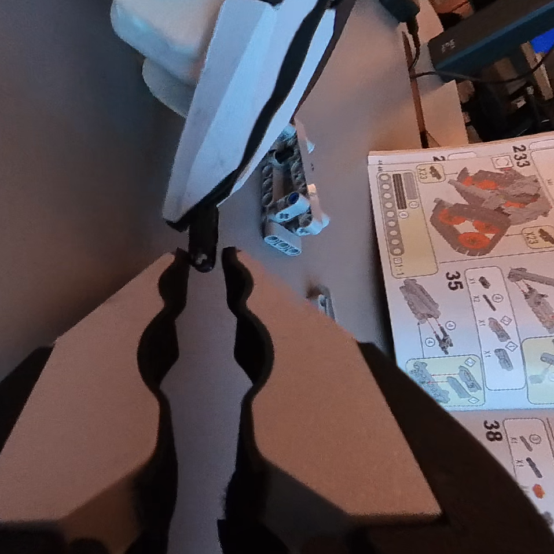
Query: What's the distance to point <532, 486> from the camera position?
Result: 0.247 metres
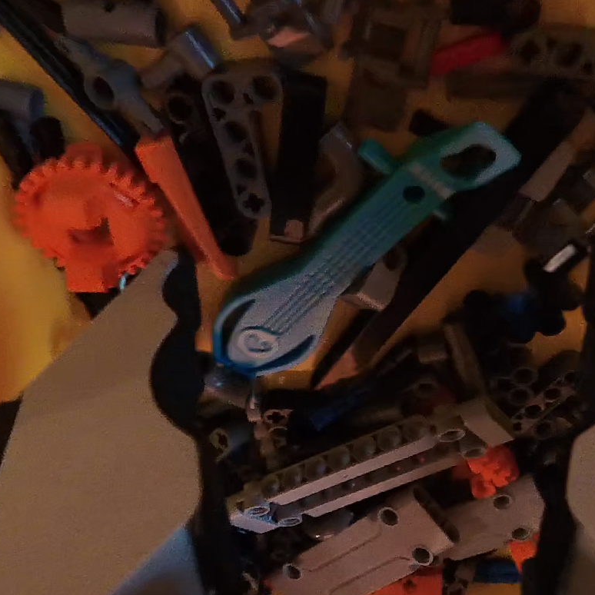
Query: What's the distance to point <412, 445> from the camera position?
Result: 0.162 metres
